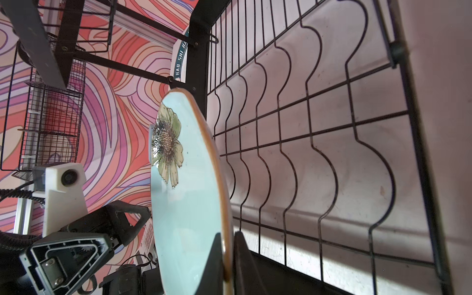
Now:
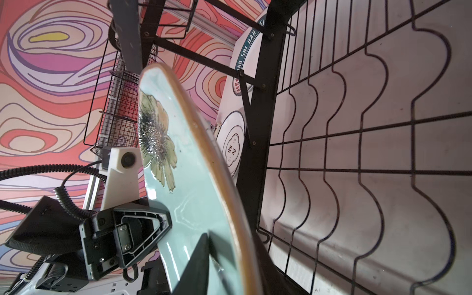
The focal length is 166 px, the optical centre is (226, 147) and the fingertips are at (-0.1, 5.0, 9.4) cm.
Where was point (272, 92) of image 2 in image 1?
[203, 93]
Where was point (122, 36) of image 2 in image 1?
[34, 57]
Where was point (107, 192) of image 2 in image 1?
[48, 214]
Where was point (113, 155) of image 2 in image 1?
[49, 175]
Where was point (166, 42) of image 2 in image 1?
[89, 55]
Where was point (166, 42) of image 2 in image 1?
[90, 55]
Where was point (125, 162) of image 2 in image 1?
[65, 180]
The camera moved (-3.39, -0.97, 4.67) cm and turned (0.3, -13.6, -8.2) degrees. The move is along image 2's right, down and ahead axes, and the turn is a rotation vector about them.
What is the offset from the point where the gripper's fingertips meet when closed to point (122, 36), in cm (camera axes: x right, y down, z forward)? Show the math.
Match in image 1: (34, 57)
Lens distortion: small
Corrected for the turn = (34, 57) rotated by (-0.3, 13.6, 8.2) degrees = (118, 56)
Parallax in y = 56 - 36 = 20 px
Pixels from centre = 56 - 147 = -91 px
Depth = (focal length * move down - pixels from centre * move ahead) / parallax = (166 * (-0.97) - (-91) * 4.67) / 20 = (-161.02 - (-424.97)) / 20 = 263.95 / 20 = 13.2 cm
Right of the camera ≈ -8.3 cm
Down from the camera ≈ -8.3 cm
From the fingertips = (right, down, depth) - fingertips = (-8.3, -8.3, 13.2) - (-0.1, 5.0, 9.4) = (-8.2, -13.3, 3.8) cm
Would the fingertips close on that exact spot? no
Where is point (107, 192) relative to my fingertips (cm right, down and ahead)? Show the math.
Match in image 1: (48, 214)
Lens distortion: small, but non-square pixels can throw off triangulation
Estimated depth ≈ 21.3 cm
Right of the camera ≈ -15.3 cm
Down from the camera ≈ 5.5 cm
From the fingertips = (right, down, depth) - fingertips = (-15.3, 5.5, 21.3) - (-0.1, 5.0, 9.4) = (-15.2, 0.5, 11.9) cm
Would the fingertips close on that exact spot? no
